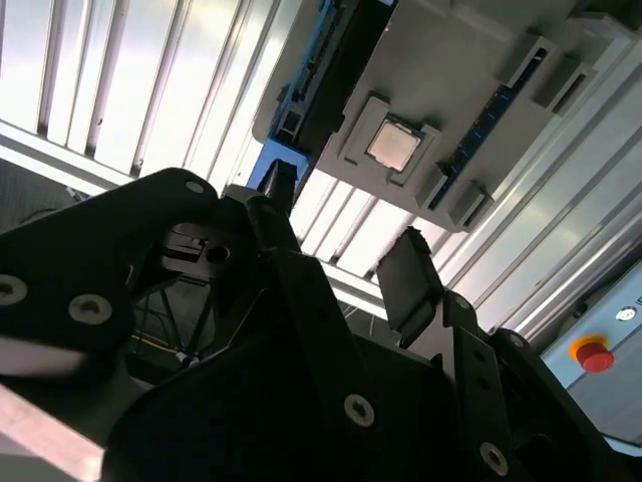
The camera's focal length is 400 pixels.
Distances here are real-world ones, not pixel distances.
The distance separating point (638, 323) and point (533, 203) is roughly 16 cm.
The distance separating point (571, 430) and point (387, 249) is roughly 30 cm.
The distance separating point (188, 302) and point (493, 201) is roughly 134 cm.
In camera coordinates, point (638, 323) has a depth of 38 cm.
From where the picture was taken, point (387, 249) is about 39 cm away.
